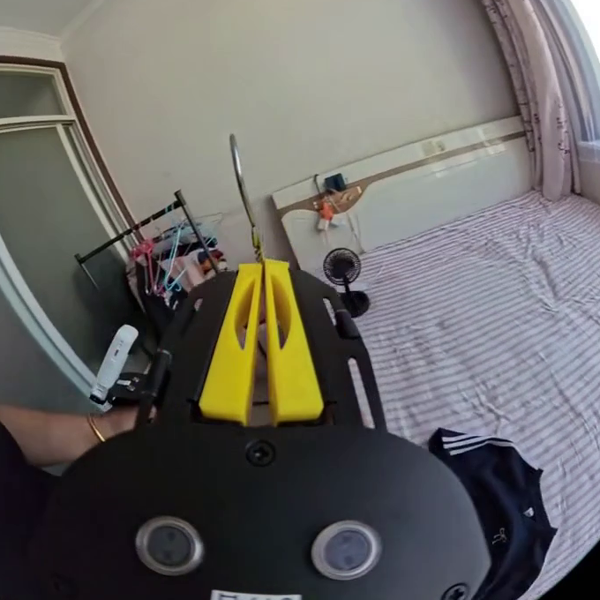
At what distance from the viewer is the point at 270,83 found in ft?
3.522

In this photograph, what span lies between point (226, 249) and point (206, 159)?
63.4 centimetres

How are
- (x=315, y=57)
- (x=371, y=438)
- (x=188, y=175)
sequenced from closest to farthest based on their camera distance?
1. (x=371, y=438)
2. (x=315, y=57)
3. (x=188, y=175)

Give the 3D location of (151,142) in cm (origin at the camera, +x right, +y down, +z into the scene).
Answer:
(-96.3, -102.3, 121.4)

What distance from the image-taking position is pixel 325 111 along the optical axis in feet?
3.877

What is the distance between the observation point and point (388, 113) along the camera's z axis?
3.880ft

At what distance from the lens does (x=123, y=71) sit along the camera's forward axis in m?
0.888

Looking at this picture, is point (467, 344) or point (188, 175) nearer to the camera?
point (467, 344)

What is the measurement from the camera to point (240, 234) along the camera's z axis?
5.274ft

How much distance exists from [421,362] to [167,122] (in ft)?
6.072

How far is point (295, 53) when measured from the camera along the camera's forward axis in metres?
0.975

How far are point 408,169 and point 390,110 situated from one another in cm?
38.0

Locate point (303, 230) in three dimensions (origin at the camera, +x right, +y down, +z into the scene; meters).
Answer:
(0.025, -0.420, 1.477)

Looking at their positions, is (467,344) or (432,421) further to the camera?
(467,344)

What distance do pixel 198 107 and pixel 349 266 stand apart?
1.298m

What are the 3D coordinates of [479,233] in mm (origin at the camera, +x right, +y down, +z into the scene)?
(1056, -337, 1215)

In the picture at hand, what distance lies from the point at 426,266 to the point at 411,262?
0.311 feet

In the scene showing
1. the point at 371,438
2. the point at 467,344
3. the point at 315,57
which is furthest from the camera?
the point at 315,57

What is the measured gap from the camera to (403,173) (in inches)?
51.41

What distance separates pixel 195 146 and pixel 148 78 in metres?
0.599

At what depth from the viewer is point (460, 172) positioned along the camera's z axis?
127.0 cm

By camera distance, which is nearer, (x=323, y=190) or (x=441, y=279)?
(x=441, y=279)

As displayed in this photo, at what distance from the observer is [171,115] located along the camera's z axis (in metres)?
1.124
